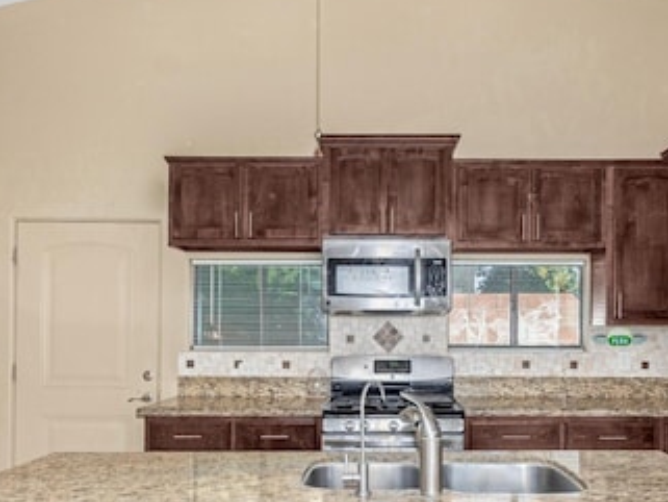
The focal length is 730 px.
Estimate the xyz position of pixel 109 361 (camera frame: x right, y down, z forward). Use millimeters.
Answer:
(-1387, 696, 4597)

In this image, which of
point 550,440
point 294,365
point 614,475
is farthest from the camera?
point 294,365

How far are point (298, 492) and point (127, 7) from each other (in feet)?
12.8

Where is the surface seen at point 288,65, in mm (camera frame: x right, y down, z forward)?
(-272, -1134, 4671)

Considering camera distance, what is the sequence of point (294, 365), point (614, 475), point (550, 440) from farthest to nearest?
point (294, 365) > point (550, 440) > point (614, 475)

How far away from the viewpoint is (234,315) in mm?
4582

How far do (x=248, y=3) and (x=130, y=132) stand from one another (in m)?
1.09

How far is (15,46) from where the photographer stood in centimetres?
477

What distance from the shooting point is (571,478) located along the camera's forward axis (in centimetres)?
181

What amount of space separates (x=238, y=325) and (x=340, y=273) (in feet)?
2.87

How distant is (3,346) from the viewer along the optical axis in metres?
4.64

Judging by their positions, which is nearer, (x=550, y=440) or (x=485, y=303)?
(x=550, y=440)

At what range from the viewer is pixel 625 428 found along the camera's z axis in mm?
3761

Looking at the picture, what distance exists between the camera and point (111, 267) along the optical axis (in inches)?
183

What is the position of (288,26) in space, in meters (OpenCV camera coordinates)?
(-0.27, -1.38, 4.71)

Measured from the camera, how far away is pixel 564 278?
4.49 meters

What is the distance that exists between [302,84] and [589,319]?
90.2 inches

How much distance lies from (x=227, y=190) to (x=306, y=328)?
3.21 ft

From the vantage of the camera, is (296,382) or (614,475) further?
(296,382)

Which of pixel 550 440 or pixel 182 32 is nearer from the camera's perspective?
pixel 550 440

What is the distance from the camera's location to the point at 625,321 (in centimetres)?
403

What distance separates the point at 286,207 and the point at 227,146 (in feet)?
2.36

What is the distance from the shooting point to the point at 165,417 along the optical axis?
12.7 feet
